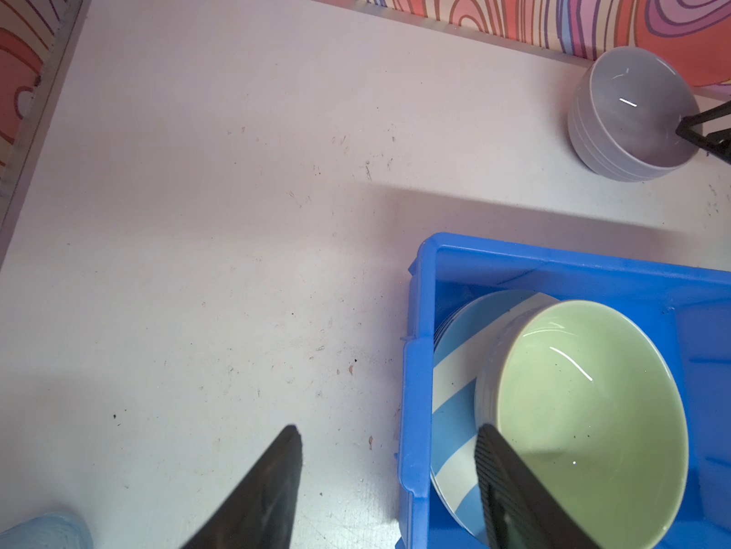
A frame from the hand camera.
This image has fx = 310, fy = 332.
What depth would a depth sensor at the camera report for point 299,65?
About 14.2 inches.
What's the distance from my viewpoint to point 661,526?
About 7.4 inches.
Judging by depth only, is point 145,423 nearer to the viewer than point 359,79?
Yes.
Please compute the straight-line distance between point 267,298 and point 145,423.
About 5.3 inches.
Any idea how far point 359,79 is from point 299,65?
About 2.8 inches.
Guess how far point 267,298 is from the lens.
About 12.0 inches.
Seen from the camera, which is farther off, point 467,513 or point 272,332?
Point 272,332.
